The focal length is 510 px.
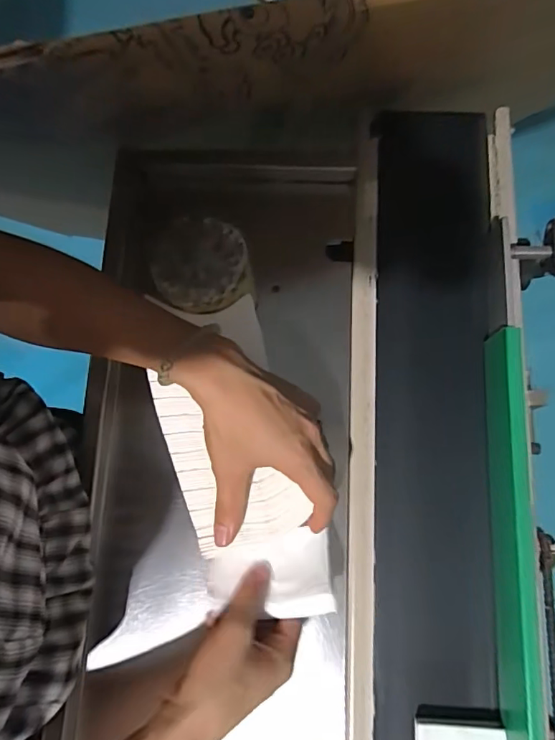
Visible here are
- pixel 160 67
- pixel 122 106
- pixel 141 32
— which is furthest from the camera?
pixel 122 106

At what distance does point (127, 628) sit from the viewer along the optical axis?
1.443ft

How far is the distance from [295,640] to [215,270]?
29.9cm

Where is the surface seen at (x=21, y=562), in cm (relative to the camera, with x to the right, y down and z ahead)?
(-15.3, 11.5, 30.0)

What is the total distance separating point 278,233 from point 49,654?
1.620 feet

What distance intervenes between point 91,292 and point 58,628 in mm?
244

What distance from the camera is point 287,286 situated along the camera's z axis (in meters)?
0.708

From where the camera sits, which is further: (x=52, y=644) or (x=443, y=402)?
(x=443, y=402)

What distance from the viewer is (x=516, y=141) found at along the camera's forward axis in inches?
61.38

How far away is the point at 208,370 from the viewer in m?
0.337

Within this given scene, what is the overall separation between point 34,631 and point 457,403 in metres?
0.442

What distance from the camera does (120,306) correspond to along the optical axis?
0.350 m

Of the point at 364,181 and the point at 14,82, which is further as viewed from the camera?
the point at 364,181

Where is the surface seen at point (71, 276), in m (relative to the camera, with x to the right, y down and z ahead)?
(-0.143, -0.064, 0.351)

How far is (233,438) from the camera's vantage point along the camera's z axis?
35.1cm

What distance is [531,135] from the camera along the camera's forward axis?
1568 mm

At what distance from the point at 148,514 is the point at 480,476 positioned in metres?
0.360

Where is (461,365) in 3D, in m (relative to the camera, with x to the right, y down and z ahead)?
(0.194, -0.004, 0.539)

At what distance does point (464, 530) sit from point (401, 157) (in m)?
0.429

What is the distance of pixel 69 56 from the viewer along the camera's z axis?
0.310 m

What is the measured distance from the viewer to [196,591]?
457mm

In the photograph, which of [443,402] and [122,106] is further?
[443,402]

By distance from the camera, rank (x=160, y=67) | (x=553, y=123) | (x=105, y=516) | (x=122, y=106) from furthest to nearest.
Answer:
(x=553, y=123), (x=105, y=516), (x=122, y=106), (x=160, y=67)
